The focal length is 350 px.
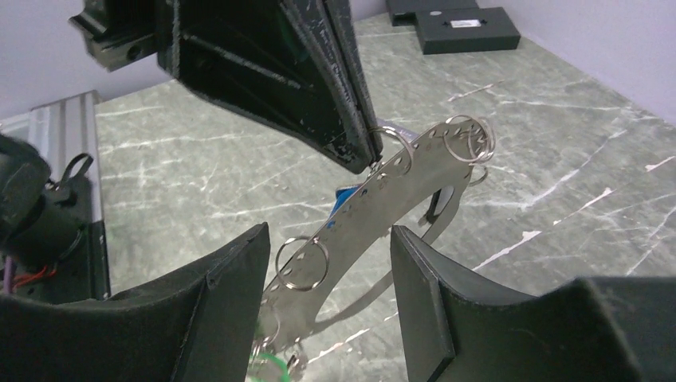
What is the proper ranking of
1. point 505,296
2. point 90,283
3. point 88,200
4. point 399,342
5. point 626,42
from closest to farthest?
point 505,296 → point 399,342 → point 90,283 → point 88,200 → point 626,42

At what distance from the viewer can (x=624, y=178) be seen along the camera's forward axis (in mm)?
408

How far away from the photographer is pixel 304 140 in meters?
0.141

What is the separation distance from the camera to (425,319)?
89 mm

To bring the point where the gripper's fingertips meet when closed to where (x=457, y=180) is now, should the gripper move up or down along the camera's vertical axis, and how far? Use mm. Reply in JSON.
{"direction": "up", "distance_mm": 23}

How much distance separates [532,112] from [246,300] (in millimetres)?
498

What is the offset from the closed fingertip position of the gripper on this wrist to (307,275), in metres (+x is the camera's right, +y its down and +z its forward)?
(-0.010, 0.019, 0.002)

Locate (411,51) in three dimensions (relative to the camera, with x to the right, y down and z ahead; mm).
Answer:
(115, -237, 590)

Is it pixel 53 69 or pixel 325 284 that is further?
pixel 53 69

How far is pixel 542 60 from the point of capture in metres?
0.556

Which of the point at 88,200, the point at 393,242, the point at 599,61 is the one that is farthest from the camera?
the point at 599,61

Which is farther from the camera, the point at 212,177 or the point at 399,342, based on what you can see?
the point at 212,177

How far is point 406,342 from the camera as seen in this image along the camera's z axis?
120mm

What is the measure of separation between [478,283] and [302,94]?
8.7 centimetres

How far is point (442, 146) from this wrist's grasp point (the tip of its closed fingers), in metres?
0.064

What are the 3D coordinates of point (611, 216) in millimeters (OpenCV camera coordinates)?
(296, 30, 378)

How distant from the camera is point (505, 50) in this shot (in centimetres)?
57.8

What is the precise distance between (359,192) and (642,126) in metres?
0.506

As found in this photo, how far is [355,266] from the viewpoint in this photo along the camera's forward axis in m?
0.359

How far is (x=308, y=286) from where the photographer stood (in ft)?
0.503

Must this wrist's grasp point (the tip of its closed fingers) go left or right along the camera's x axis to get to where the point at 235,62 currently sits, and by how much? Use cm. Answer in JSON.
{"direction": "left", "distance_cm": 3.4}

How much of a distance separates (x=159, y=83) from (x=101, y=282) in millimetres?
354

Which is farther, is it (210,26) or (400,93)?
(400,93)

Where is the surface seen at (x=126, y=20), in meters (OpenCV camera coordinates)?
(-0.073, -0.057, 0.114)

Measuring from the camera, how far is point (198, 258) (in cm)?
37.4

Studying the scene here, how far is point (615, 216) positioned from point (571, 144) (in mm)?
111

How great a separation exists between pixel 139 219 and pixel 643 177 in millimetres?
603
